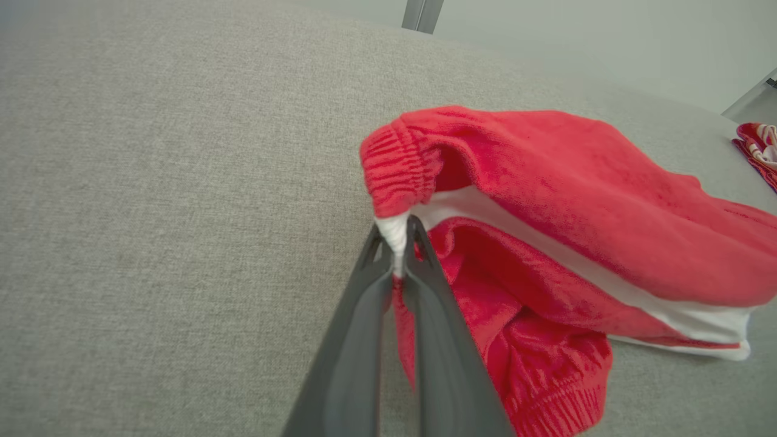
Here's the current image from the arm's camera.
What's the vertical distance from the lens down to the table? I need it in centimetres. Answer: 14.7
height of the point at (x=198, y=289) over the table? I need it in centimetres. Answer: 0.0
